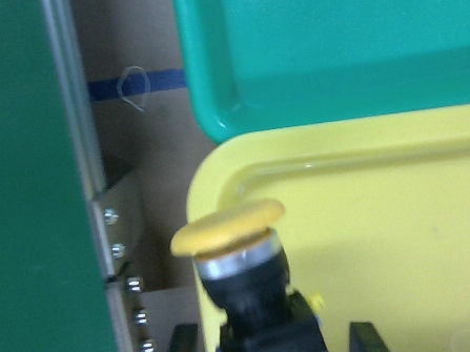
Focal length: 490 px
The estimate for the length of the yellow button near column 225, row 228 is 3.8 cm.
